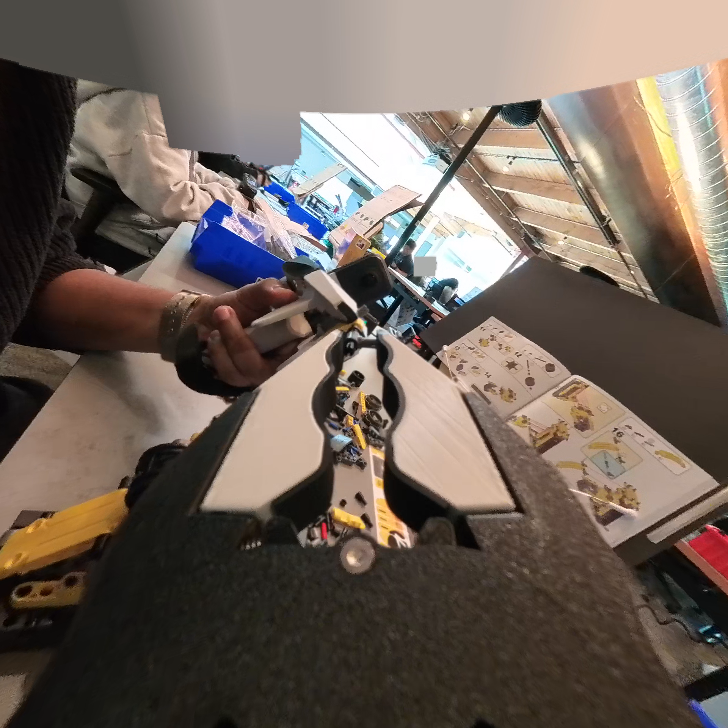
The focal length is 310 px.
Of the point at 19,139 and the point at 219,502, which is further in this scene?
the point at 19,139

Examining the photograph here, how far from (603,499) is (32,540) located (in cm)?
48.0

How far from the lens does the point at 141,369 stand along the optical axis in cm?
32.5

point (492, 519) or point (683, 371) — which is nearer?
point (492, 519)

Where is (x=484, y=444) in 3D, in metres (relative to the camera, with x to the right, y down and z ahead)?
(0.031, 0.021, 0.078)

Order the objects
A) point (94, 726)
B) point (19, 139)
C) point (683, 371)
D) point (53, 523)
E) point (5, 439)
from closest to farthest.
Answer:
1. point (94, 726)
2. point (53, 523)
3. point (19, 139)
4. point (5, 439)
5. point (683, 371)

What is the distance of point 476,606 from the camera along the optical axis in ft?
0.152

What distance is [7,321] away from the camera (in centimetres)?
23.8

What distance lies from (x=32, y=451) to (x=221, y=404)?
15.8 centimetres

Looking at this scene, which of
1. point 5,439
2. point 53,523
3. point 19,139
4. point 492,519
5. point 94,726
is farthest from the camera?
point 5,439

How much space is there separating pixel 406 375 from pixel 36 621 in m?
0.206

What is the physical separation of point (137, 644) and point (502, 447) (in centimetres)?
7.7

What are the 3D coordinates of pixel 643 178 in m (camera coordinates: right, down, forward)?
(2.600, -1.728, 2.843)

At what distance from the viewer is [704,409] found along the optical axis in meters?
0.348

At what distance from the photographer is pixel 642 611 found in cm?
228.4

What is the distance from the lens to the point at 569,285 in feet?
1.758

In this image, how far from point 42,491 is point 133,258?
3.637 feet

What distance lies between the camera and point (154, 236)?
3.360 ft

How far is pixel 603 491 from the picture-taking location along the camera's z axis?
0.351 metres

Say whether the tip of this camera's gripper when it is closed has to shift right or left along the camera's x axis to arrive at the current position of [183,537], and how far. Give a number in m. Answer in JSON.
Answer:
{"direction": "left", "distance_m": 0.035}

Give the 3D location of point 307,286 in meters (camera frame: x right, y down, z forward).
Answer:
(-0.036, -0.050, 0.198)

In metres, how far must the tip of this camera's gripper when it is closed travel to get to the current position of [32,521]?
0.207

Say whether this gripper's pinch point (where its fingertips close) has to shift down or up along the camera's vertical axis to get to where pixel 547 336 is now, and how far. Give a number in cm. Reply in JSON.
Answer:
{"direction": "up", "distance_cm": 3.0}

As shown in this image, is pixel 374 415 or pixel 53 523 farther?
pixel 374 415

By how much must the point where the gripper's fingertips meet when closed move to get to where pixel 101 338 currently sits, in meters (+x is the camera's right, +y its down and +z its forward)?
(-0.256, -0.011, 0.146)

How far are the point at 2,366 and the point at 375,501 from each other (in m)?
1.193

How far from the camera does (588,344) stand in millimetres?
452
